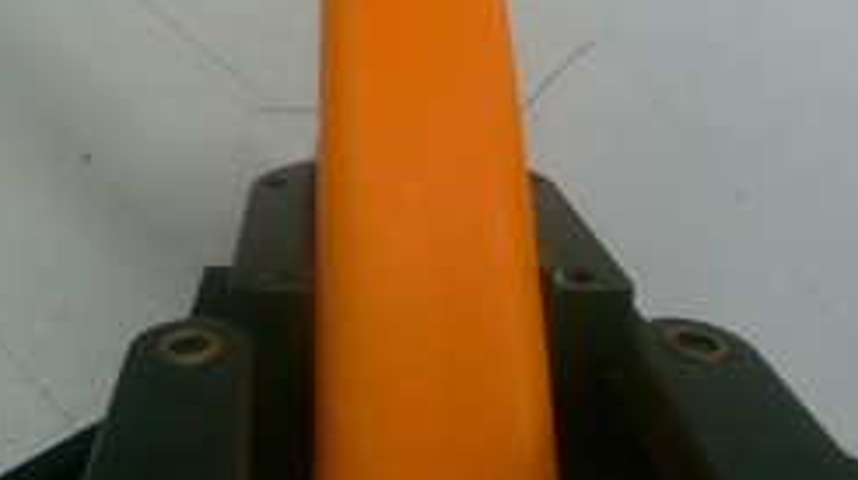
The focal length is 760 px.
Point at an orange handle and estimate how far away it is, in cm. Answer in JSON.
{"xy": [436, 446], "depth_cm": 7.0}
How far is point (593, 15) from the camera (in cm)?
24.2
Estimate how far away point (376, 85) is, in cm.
8.5
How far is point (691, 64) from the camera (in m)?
0.23
